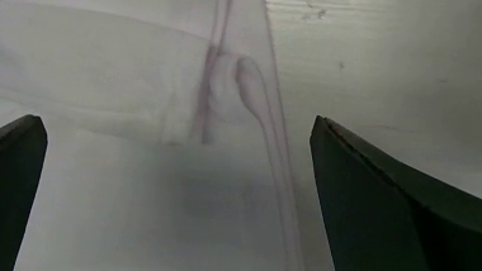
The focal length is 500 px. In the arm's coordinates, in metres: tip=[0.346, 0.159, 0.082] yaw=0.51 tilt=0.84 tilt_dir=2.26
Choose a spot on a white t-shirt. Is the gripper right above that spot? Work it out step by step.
White t-shirt: pixel (211, 17)
Spot straight below the gripper: (215, 103)
Gap right in the picture ≈ -0.002 m
Gap up in the picture ≈ 0.037 m
Picture right, in the arm's axes = (cos(yaw), sin(yaw)) = (cos(0.51), sin(0.51)) = (0.873, 0.488)
Picture up, in the arm's axes = (-sin(yaw), cos(yaw)) = (-0.488, 0.873)
Move = gap right · picture right + gap up · picture up = -0.002 · (0.873, 0.488) + 0.037 · (-0.488, 0.873) = (-0.020, 0.031) m
Goal = tip + move = (0.346, 0.159) + (-0.020, 0.031) = (0.326, 0.190) m
Distance to move = √((-0.020)² + 0.031²) = 0.037 m
Lined up (within 0.02 m)? 0.037 ≥ 0.02, so no
